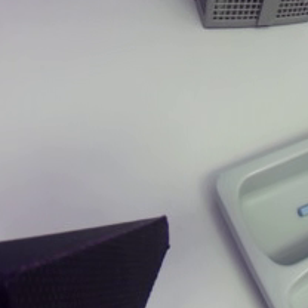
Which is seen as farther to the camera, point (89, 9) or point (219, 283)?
point (89, 9)

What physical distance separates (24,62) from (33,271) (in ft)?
1.157

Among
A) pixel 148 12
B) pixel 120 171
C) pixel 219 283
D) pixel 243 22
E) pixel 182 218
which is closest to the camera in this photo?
pixel 219 283

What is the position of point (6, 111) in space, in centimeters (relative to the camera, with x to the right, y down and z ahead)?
(-15.8, -4.0, 32.9)

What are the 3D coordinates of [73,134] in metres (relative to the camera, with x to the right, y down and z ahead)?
(-0.076, -0.017, 0.309)

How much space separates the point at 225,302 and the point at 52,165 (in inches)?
7.23

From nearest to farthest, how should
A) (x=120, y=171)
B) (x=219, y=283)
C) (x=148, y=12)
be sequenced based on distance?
(x=219, y=283) < (x=120, y=171) < (x=148, y=12)

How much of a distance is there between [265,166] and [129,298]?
17.3cm

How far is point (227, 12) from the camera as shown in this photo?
0.343 meters

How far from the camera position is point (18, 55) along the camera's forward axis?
1.215ft

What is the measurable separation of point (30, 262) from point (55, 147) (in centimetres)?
25.4

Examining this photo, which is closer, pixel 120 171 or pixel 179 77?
pixel 120 171

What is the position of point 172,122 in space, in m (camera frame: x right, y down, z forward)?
(0.017, -0.029, 0.307)

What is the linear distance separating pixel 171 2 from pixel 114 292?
15.30 inches

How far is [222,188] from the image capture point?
23.7 cm

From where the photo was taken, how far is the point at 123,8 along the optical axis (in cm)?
39.8

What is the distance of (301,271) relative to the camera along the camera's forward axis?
0.647ft

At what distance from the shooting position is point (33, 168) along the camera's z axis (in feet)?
0.969

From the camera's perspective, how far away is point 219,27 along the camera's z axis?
0.365 meters

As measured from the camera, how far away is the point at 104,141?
0.302 meters

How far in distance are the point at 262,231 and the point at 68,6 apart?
361 millimetres

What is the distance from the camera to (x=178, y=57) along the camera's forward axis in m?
0.349

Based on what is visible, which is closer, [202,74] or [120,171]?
[120,171]
